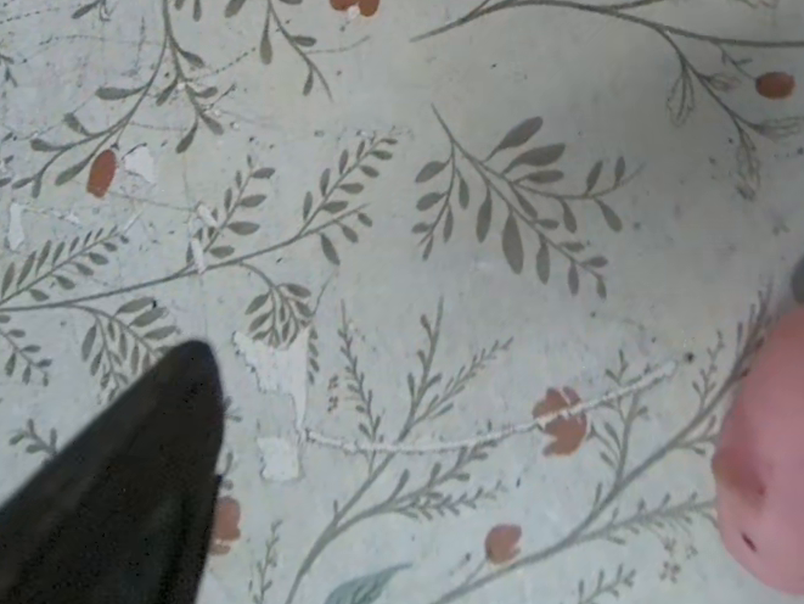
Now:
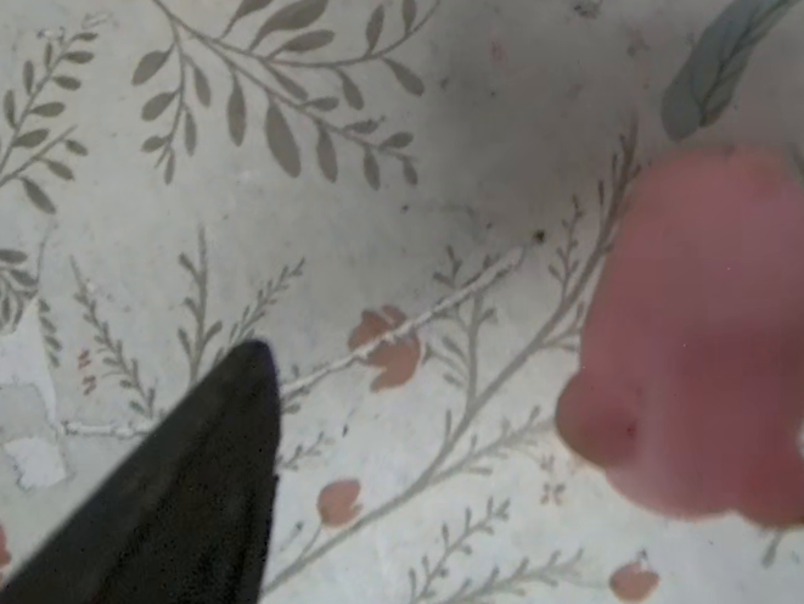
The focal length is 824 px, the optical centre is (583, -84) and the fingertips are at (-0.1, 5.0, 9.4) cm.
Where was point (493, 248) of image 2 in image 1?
[653, 359]
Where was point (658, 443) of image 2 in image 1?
[779, 508]
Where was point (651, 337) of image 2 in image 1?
[780, 427]
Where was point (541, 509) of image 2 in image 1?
[659, 584]
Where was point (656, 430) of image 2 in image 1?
[778, 497]
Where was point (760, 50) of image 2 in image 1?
out of view
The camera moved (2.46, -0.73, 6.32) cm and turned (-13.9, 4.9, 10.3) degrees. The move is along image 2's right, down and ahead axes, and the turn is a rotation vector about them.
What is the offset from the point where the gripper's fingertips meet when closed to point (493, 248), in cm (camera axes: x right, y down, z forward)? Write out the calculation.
Same point in image 1: (653, 359)
Lens distortion: small
Corrected for the turn = (653, 359) rotated by (13.9, -4.9, -10.3) degrees = (633, 115)
Shift in x = 633 - 493 = 140 px
Pixels from centre = 633 - 583 = 50 px
Depth = (focal length × move right - pixels from centre × move ahead) / shift = (824 × 2.46 - 50 × 6.32) / 140 = (2027.04 - 316) / 140 = 1711.04 / 140 = 12.2 cm
Right of the camera ≈ -1.3 cm
Down from the camera ≈ 4.6 cm
Offset = (right, down, depth) - fingertips = (-1.3, 4.6, 12.2) - (-0.1, 5.0, 9.4) = (-1.2, -0.4, 2.8) cm
Is that point where the fingertips would close? no
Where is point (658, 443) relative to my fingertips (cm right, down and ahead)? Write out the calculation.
Same point in image 1: (779, 508)
Lens distortion: small
Corrected for the turn = (779, 508) rotated by (13.9, -4.9, -10.3) degrees = (759, 208)
Shift in y = 208 - 443 = -235 px
Pixels from centre = 208 - (-84) = 292 px
Depth = (focal length × move down - pixels from centre × move ahead) / shift = (824 × (-0.73) - 292 × 6.32) / (-235) = (-601.52 - 1845.44) / (-235) = -2446.96 / (-235) = 10.4 cm
Right of the camera ≈ 1.0 cm
Down from the camera ≈ 6.3 cm
Offset = (right, down, depth) - fingertips = (1.0, 6.3, 10.4) - (-0.1, 5.0, 9.4) = (1.1, 1.3, 1.0) cm
Is that point where the fingertips would close? maybe
